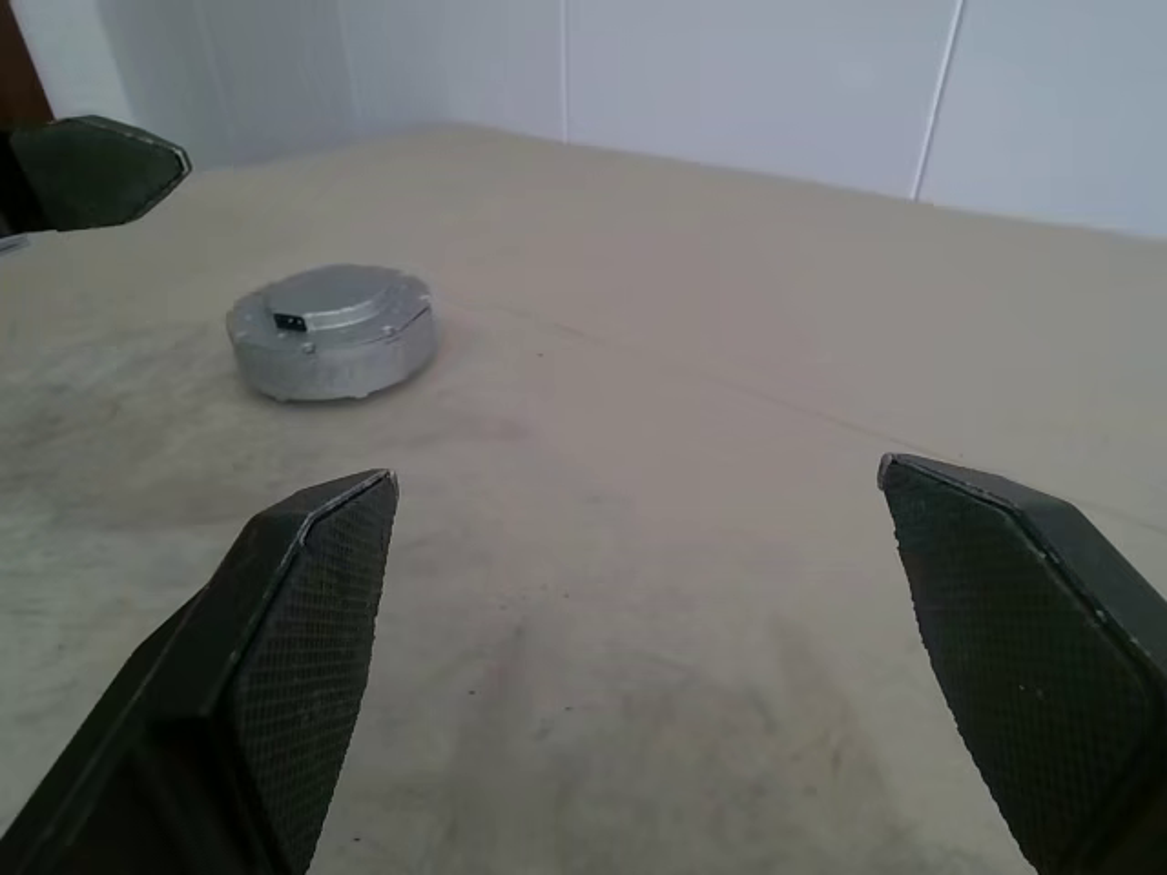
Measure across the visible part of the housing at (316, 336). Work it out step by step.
Actual size ~ 8.6 cm
Edges: (233, 350), (433, 317)
Size in pixels = sqrt((433 - 233)**2 + (350 - 317)**2) = 203 px
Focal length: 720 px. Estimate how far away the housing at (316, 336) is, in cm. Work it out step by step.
Depth = focal length * actual size / size in pixels = 720 * 8.6 / 203 = 30.5 cm
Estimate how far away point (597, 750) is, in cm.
17.6
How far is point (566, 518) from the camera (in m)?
0.251
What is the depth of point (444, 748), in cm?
17.8
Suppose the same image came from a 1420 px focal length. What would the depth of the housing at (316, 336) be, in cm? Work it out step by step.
Depth = focal length * actual size / size in pixels = 1420 * 8.6 / 203 = 60.2 cm
